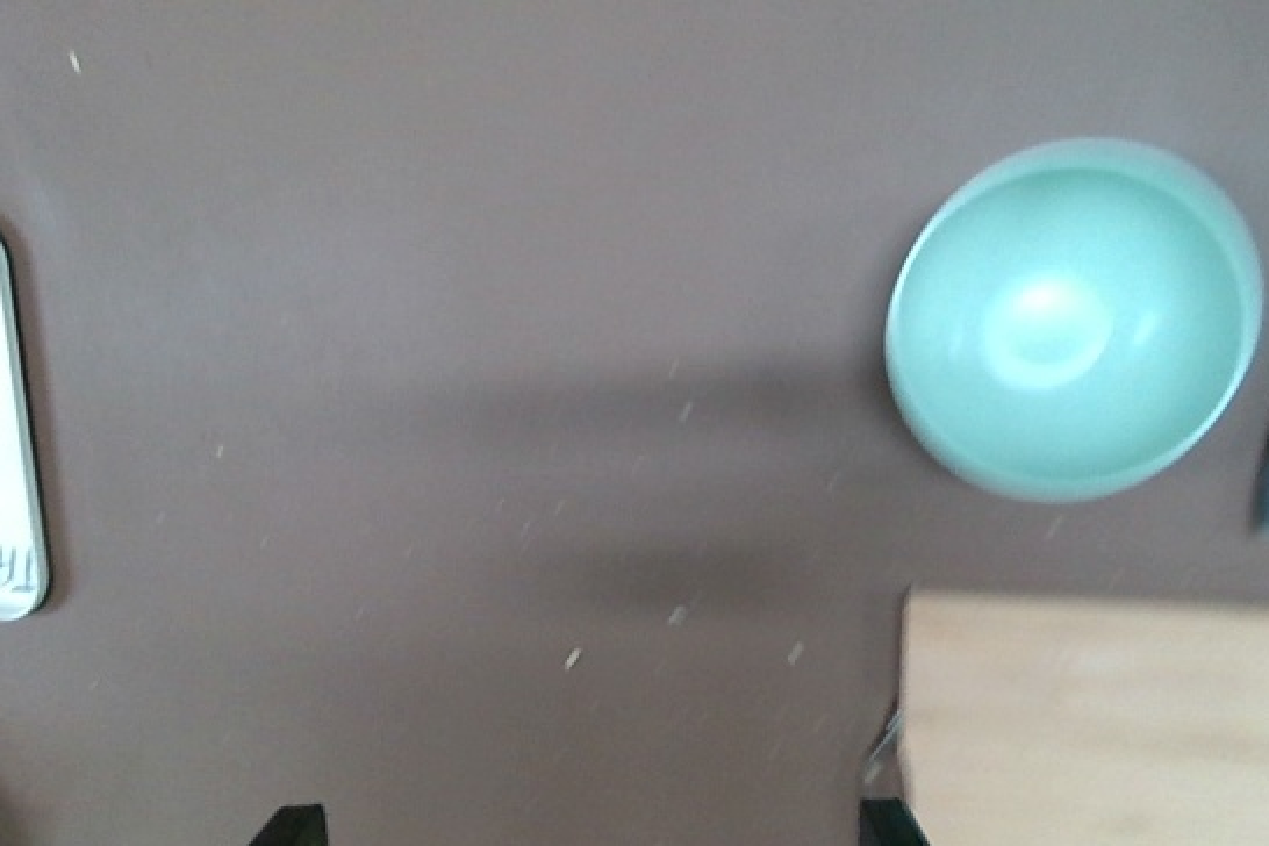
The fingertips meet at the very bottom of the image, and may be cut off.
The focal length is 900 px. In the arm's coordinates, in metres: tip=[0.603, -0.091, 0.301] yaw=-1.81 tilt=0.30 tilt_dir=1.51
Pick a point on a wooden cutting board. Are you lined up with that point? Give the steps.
Wooden cutting board: at (1133, 772)
Where the gripper would land: (805, 511)
Gap right in the image ≈ 0.153 m
Gap up in the image ≈ -0.114 m
Image right, in the arm's axes = (cos(yaw), sin(yaw)) = (cos(-1.81), sin(-1.81)) = (-0.237, -0.972)
Image up, in the arm's axes = (-sin(yaw), cos(yaw)) = (0.972, -0.237)
Move = gap right · image right + gap up · image up = 0.153 · (-0.237, -0.972) + (-0.114) · (0.972, -0.237) = (-0.147, -0.122) m
New position = tip + move = (0.603, -0.091) + (-0.147, -0.122) = (0.456, -0.213) m
Length of the move = √((-0.147)² + (-0.122)²) = 0.191 m
Lined up (within 0.02 m)? 0.191 ≥ 0.02, so no
